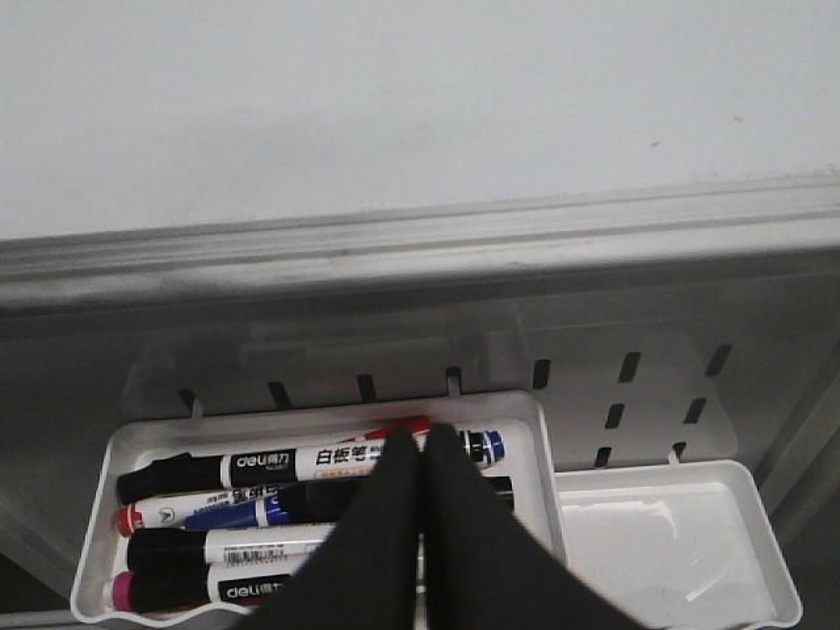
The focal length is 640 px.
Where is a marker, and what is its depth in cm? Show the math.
Position in the image: (152, 547)
Opposite edges: (229, 529), (230, 563)
Span in pixels = √((230 − 229)² + (563 − 529)²) = 34 px
True span ≈ 1.3 cm
Depth = focal length × true span / span in pixels = 640 × 1.3 / 34 = 24.5 cm
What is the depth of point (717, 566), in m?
0.346
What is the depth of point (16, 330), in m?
0.181
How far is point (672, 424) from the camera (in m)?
0.334
